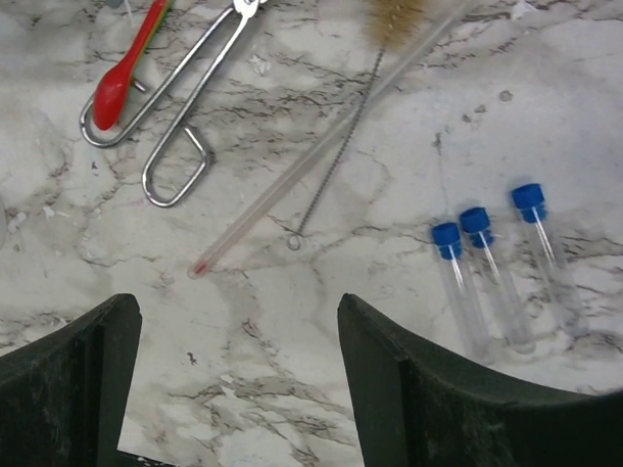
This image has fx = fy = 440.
<question>For a vector drawn from the bristle brush at (389, 33) to the small vial at (486, 254) in image coordinates, does its horizontal component point left or right?
Options: left | right</question>
<answer>right</answer>
<question>An arm moving in from the image's right side grabs the first object it reaches horizontally. Which is it, the small vial at (486, 254) or the bristle brush at (389, 33)?
Options: the small vial | the bristle brush</question>
<answer>the small vial</answer>
<question>If the items were numbered upward starting from the bottom of the picture, which of the bristle brush at (389, 33) or the small vial at (486, 254) gets the smaller number?
Options: the small vial | the bristle brush</question>
<answer>the small vial</answer>
